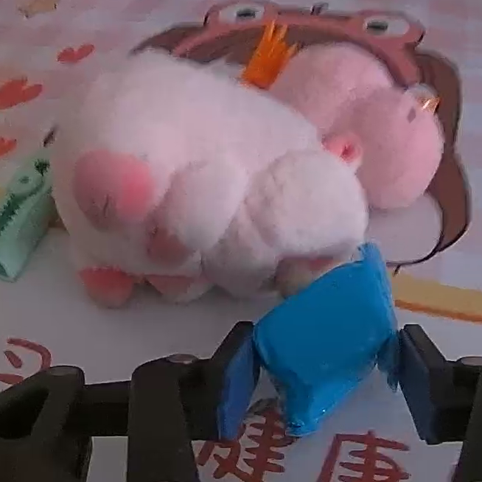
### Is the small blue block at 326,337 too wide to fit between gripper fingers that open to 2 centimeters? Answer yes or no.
yes

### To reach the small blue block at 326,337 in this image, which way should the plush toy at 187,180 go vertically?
down

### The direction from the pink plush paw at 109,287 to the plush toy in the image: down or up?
up

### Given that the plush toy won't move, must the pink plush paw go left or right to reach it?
right

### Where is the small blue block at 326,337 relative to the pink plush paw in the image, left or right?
right

